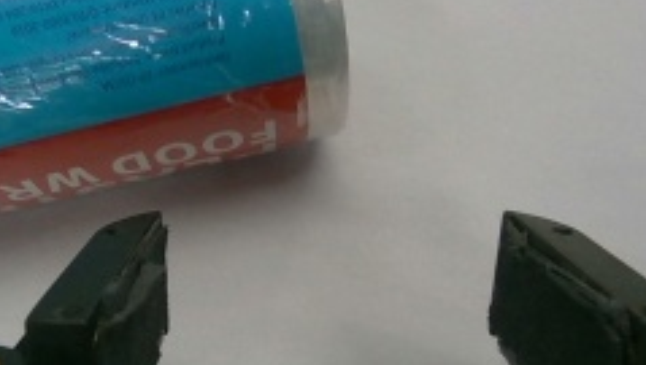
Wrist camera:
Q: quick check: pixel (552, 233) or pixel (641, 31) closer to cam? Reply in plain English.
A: Between pixel (552, 233) and pixel (641, 31), the one that comes first in depth is pixel (552, 233).
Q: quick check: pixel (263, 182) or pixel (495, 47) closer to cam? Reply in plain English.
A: Between pixel (263, 182) and pixel (495, 47), the one that comes first in depth is pixel (263, 182).
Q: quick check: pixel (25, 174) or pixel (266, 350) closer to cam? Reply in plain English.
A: Between pixel (25, 174) and pixel (266, 350), the one that comes first in depth is pixel (25, 174).
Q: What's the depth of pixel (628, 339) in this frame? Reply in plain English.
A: Pixel (628, 339) has a depth from the camera of 6.9 cm.
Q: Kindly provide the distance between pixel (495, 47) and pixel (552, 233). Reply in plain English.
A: As the crow flies, pixel (495, 47) to pixel (552, 233) is 10.7 cm.
